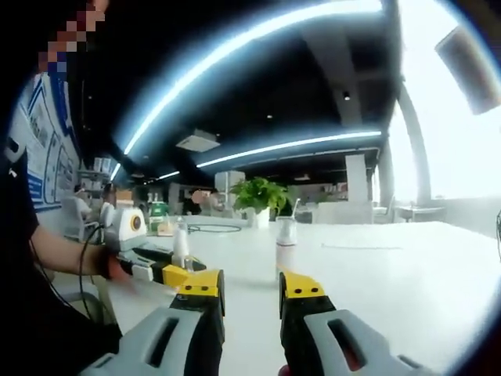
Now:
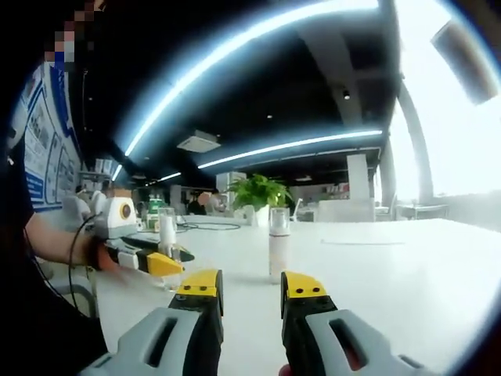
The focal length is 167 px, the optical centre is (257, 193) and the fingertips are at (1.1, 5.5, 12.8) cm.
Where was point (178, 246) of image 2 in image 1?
[190, 257]
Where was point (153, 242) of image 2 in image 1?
[165, 252]
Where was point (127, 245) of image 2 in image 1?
[140, 257]
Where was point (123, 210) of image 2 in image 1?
[134, 222]
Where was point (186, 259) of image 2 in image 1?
[198, 269]
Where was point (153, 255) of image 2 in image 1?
[167, 268]
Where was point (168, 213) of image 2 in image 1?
[180, 226]
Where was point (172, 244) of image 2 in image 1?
[185, 256]
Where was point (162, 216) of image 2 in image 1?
[175, 229]
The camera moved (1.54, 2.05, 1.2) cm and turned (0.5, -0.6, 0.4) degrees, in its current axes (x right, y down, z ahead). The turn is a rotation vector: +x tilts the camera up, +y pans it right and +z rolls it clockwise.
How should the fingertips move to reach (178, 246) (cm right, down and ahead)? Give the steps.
Same point in image 1: (190, 257)
Lens distortion: too large to triangulate
Estimated depth ~ 20.8 cm
Right of the camera ~ -11.2 cm
Down from the camera ~ 7.5 cm
From the fingertips = (right, down, depth) - fingertips = (-11.2, 7.5, 20.8) - (1.1, 5.5, 12.8) = (-12.3, 2.0, 8.0) cm
If I closed now, would that point be between the fingertips? no
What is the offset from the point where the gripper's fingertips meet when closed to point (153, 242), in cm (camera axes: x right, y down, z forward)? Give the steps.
Same point in image 1: (165, 252)
Lens distortion: too large to triangulate
Estimated depth ~ 22.0 cm
Right of the camera ~ -16.5 cm
Down from the camera ~ 7.8 cm
From the fingertips = (right, down, depth) - fingertips = (-16.5, 7.8, 22.0) - (1.1, 5.5, 12.8) = (-17.6, 2.3, 9.2) cm
If I closed now, would that point be between the fingertips? no
